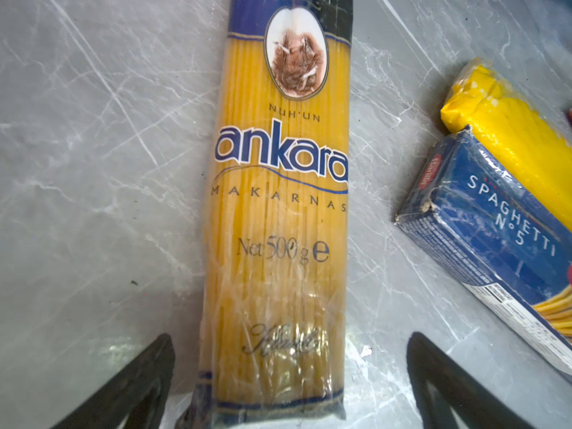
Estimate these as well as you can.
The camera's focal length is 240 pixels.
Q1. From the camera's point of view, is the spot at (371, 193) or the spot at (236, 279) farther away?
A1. the spot at (371, 193)

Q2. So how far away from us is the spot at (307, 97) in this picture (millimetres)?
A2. 128 millimeters

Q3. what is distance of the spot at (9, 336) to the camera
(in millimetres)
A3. 108 millimeters

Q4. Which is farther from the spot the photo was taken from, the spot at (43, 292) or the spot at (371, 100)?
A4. the spot at (371, 100)

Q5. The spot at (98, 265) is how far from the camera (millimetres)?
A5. 119 millimeters

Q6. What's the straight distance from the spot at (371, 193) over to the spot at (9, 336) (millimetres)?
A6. 197 millimeters

